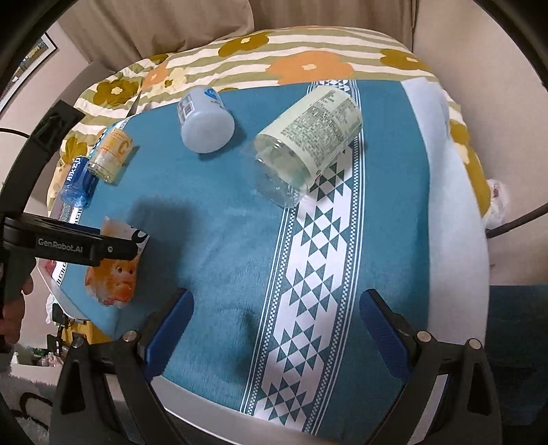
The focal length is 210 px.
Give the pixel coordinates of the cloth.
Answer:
(223, 257)

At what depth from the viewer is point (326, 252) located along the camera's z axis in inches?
6.67

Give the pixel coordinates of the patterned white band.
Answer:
(308,257)

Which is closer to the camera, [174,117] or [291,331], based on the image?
[291,331]

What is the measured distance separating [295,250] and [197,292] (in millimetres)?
99

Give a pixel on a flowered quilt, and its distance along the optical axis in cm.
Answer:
(274, 58), 59.6 cm

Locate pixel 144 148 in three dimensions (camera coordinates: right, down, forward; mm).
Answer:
(-215, -141, 279)

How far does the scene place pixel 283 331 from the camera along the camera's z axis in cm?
15.6

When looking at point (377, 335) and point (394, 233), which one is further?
point (394, 233)

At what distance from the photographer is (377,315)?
88 mm

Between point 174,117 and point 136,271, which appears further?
point 174,117

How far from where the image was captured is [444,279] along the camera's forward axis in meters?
0.10

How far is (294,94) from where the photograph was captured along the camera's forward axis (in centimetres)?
24.4

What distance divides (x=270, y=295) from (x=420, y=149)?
21.8cm

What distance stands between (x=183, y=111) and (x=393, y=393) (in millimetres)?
343

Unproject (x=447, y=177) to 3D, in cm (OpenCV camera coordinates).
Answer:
(13.1, -4.2, 11.5)

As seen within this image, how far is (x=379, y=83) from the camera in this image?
9.04 inches

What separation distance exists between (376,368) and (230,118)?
276mm

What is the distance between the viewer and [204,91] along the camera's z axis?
0.20 meters

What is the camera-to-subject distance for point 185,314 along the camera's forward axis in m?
0.10
